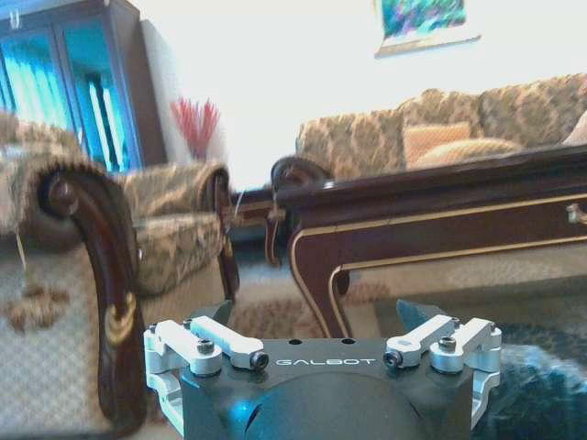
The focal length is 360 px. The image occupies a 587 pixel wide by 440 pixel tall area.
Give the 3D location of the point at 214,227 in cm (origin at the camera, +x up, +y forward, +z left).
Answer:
(-1.2, 136.7, 30.7)

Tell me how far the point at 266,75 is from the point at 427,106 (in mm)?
1287

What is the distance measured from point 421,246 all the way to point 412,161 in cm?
169.8

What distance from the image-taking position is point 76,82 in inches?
107.46

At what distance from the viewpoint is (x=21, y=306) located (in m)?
0.604

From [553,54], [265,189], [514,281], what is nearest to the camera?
[514,281]

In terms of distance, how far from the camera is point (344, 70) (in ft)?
9.330

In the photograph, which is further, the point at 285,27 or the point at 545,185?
the point at 285,27

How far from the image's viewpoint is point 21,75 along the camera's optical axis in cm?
278.3

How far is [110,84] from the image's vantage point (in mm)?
2726

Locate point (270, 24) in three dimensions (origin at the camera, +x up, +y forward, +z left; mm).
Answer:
(1603, 2870, 203)

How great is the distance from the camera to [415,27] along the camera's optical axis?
2.737 meters

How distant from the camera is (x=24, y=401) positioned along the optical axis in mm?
786

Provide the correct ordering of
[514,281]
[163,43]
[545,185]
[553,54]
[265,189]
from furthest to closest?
[163,43] > [553,54] > [265,189] > [514,281] > [545,185]

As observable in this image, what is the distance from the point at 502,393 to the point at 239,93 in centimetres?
291.8

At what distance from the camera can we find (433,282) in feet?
5.205

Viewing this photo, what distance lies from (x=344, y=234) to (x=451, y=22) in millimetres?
2646

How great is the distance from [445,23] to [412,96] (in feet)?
1.884

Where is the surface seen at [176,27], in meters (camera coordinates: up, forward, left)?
(1.630, 2.968, 0.985)

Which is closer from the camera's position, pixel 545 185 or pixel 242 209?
pixel 545 185

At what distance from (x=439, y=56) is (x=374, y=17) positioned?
581mm

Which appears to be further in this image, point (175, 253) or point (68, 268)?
point (175, 253)

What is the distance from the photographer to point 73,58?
271.3cm
